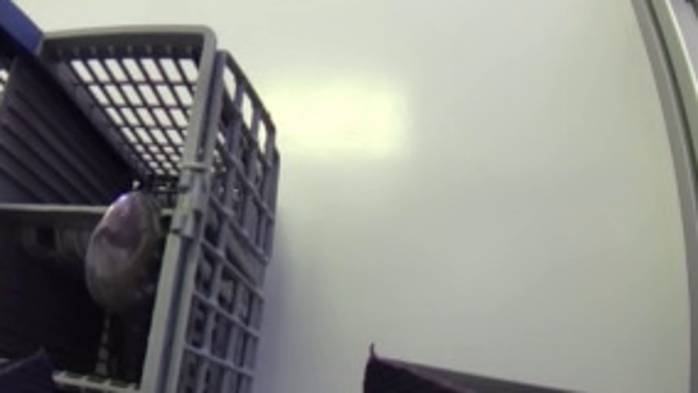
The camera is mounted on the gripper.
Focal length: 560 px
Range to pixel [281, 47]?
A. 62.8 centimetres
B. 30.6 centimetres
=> B
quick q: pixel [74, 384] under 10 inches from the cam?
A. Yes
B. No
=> A
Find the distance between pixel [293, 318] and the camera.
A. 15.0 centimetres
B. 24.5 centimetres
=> B
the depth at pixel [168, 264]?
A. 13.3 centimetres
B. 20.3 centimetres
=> A
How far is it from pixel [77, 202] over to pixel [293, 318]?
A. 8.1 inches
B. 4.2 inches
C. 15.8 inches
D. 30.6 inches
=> B
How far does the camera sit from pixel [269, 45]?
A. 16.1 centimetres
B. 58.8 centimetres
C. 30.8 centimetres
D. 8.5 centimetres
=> C
